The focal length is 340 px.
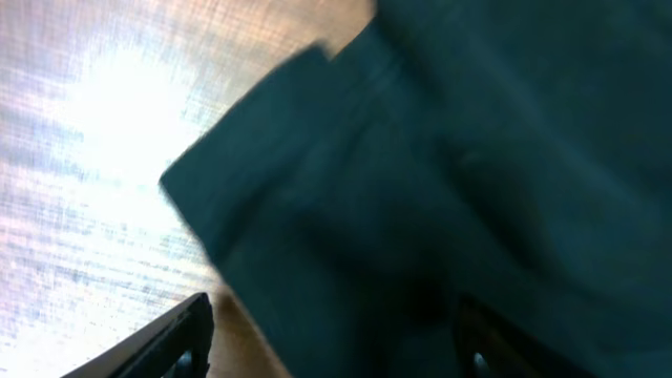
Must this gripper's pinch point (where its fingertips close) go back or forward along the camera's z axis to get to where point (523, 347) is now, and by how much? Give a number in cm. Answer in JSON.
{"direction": "back", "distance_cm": 3.0}

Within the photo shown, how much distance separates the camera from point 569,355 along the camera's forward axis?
11.7 centimetres

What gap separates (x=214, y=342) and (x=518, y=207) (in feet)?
0.351

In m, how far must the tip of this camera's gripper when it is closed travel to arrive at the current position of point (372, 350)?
0.024

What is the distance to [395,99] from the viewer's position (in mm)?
114

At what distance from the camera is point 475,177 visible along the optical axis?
0.113 meters

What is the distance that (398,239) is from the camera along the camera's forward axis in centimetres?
11.0

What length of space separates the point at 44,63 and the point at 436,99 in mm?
124

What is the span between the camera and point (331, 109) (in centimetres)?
11.0

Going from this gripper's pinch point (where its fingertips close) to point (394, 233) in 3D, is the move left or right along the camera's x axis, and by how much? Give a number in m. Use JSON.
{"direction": "right", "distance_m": 0.020}

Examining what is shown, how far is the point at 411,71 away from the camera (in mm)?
114

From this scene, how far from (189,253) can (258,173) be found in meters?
0.034

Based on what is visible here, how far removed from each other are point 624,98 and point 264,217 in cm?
13.6

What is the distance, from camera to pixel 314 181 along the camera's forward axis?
4.21 inches

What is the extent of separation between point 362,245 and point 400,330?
0.098 feet

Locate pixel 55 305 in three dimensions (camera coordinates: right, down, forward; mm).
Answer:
(-83, 34, 100)

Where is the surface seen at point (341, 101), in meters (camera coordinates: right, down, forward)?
(0.002, -0.029, 0.111)

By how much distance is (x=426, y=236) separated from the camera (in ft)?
0.367

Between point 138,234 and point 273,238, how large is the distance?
4.2 cm

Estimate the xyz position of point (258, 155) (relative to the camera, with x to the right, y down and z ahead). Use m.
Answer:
(-0.024, -0.010, 0.105)

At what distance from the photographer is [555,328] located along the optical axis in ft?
0.381

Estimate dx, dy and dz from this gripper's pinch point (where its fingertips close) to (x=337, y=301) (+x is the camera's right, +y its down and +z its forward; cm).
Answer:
(0.1, 0.1, 1.2)
